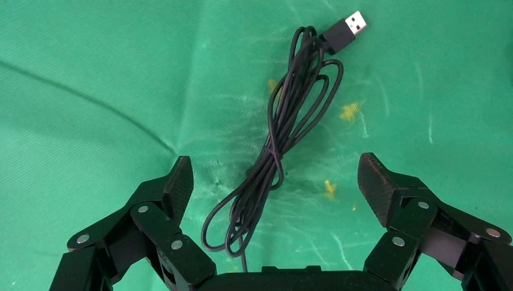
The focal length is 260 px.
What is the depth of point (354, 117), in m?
0.182
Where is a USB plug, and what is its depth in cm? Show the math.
Location: (347, 31)
Edges: (338, 21), (352, 41)
Span in pixels = √((352 − 338)² + (41 − 21)²) = 24 px
Actual span ≈ 1.5 cm
Distance from the camera = focal length × actual span ÷ span in pixels = 260 × 1.5 ÷ 24 = 16.2 cm
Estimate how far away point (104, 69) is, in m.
0.145
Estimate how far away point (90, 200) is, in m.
0.157
